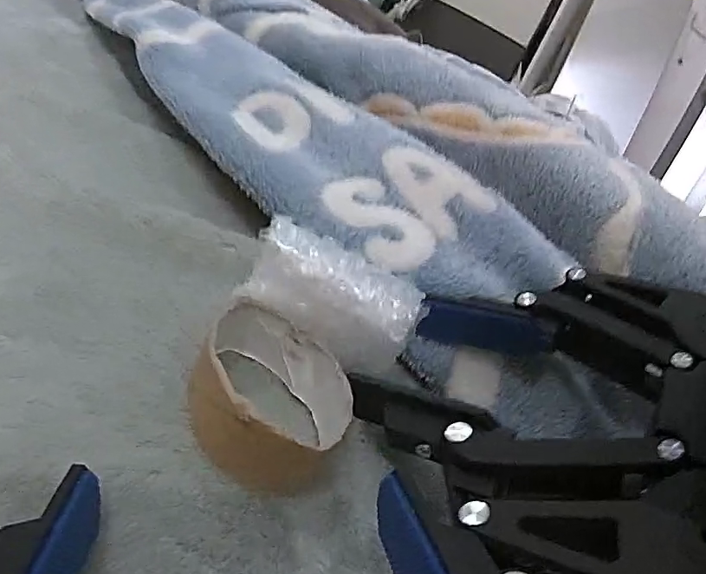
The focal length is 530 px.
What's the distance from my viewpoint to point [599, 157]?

25.7 centimeters

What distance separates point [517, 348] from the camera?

18.3 centimeters

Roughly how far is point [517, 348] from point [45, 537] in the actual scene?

15.7 centimeters

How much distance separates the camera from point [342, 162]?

23.6 centimeters

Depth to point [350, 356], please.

16.4 centimeters

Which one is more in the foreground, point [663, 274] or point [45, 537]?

point [45, 537]

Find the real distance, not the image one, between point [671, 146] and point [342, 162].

244.0 centimeters

